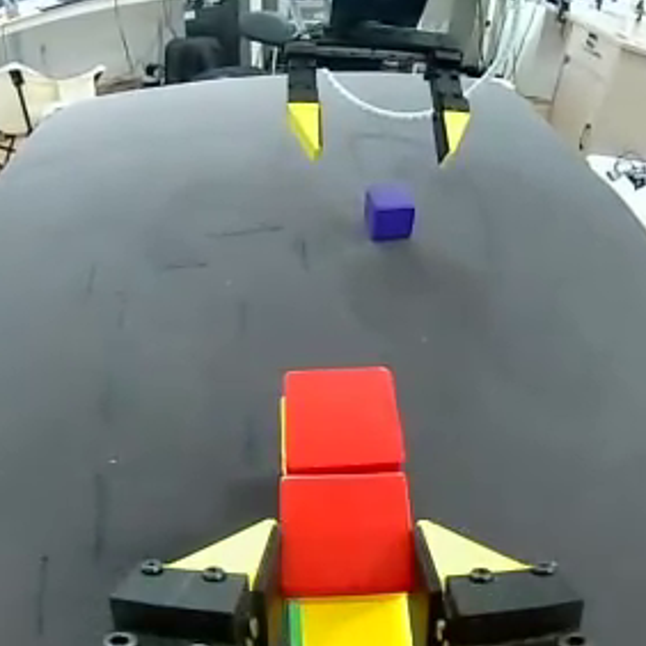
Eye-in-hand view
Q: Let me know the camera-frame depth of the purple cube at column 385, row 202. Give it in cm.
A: Approximately 34.2 cm.
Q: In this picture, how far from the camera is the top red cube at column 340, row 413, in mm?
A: Approximately 126 mm.
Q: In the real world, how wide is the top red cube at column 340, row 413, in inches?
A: Approximately 1.2 in.
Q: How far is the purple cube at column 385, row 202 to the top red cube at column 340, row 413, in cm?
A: Approximately 25.0 cm.
